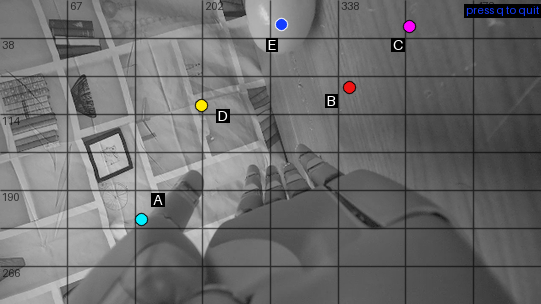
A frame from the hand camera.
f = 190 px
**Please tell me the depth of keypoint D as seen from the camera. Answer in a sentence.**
Keypoint D sits 20.4 inches from the camera.

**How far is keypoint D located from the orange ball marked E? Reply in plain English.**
Straight-line distance, keypoint D to the orange ball marked E: 15.4 inches.

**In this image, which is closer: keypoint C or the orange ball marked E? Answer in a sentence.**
In the comparison between keypoint C and the orange ball marked E, the closer to the camera is keypoint C.

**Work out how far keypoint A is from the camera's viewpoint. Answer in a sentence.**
The distance from the camera to keypoint A is 19.3 inches.

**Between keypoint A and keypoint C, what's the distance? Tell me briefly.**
Straight-line distance, keypoint A to keypoint C: 23.5 inches.

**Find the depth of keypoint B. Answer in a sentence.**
The z-distance from the camera to keypoint B is 7.1 inches.

